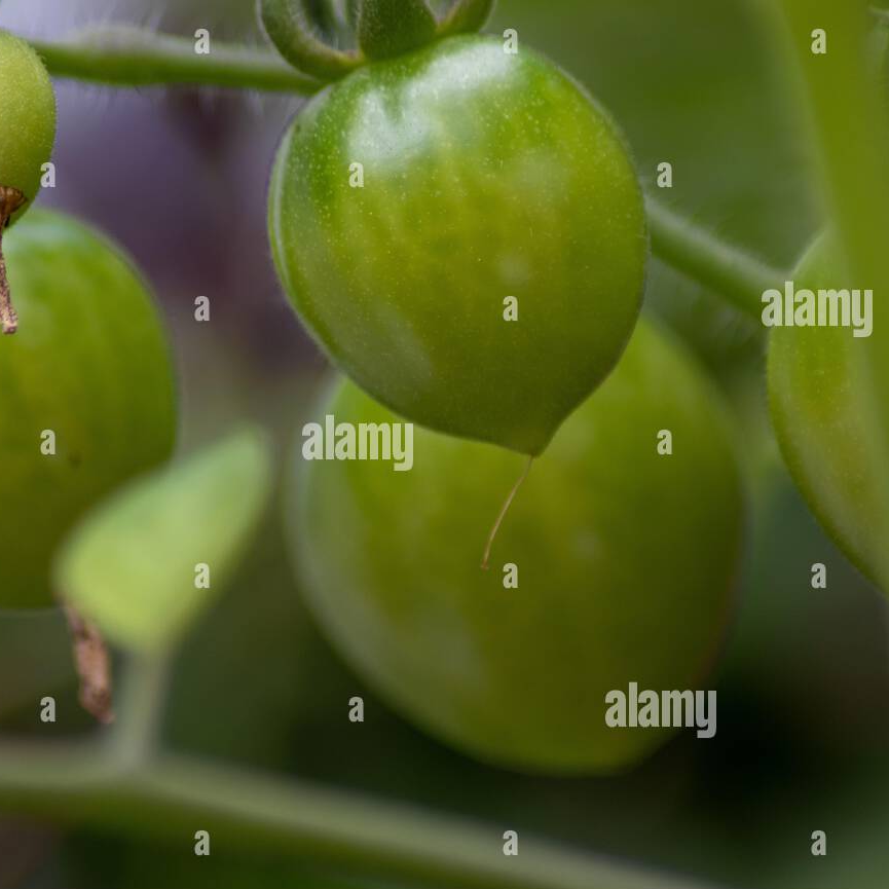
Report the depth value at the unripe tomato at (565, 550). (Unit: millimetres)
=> 219 millimeters, roughly.
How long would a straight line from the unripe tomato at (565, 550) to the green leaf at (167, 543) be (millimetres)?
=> ~38 millimeters
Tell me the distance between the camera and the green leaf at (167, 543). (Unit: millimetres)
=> Roughly 195 millimeters from the viewpoint.
